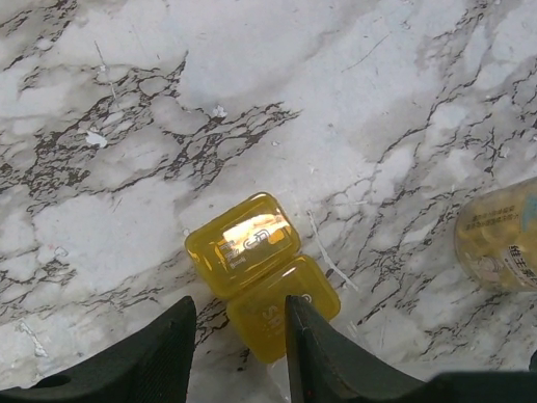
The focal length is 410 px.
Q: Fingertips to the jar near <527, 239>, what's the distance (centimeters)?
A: 11.6cm.
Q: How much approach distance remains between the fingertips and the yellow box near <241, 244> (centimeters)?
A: 1.8cm.
